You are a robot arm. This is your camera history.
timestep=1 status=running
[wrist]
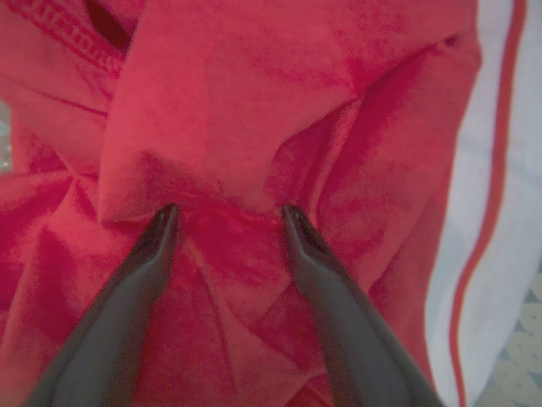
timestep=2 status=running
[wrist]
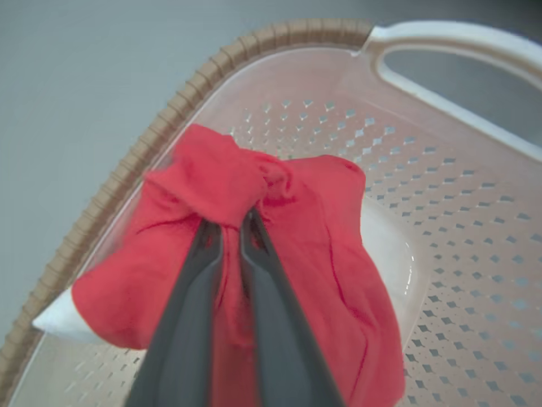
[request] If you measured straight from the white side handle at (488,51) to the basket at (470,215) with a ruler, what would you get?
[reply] 4.4 inches
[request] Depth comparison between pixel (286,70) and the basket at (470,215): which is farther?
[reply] The basket at (470,215)
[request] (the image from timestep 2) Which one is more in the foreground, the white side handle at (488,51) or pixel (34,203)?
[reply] The white side handle at (488,51)
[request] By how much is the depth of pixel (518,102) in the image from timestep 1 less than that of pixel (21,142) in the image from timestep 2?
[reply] 6.6 inches
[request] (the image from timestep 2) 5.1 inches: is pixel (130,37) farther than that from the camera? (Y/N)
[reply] Y
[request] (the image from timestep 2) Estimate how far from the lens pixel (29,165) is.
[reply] 10.9 inches
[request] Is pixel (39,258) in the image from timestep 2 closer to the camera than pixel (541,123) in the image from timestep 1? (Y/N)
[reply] N
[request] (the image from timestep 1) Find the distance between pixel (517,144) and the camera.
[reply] 4.5 inches
